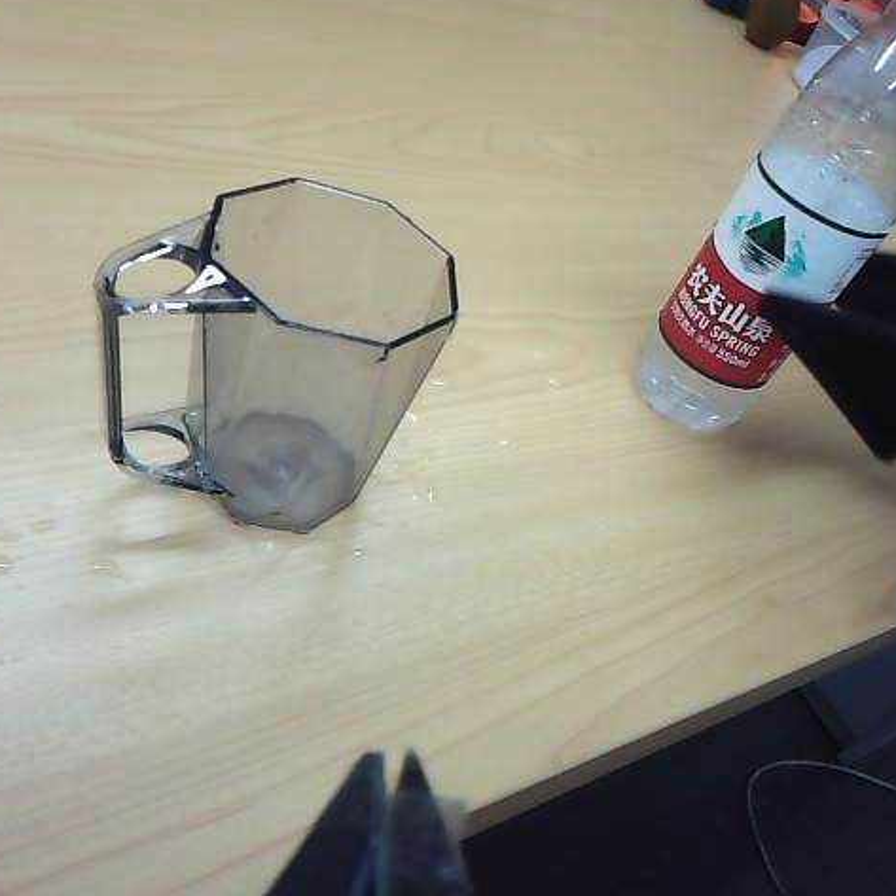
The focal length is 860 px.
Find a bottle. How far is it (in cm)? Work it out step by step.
Position in the image: (843, 165)
Edges: (760, 153), (881, 237)
Apparent size = √((881 − 760)² + (237 − 153)²) = 147 px
Physical size ≈ 6.1 cm
Depth = focal length × physical size ÷ apparent size = 860 × 6.1 ÷ 147 = 35.7 cm
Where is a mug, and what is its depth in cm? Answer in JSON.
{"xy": [321, 300], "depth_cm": 30.1}
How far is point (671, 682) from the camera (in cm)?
32.5
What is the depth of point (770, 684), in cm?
34.5
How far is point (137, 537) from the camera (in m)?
0.29
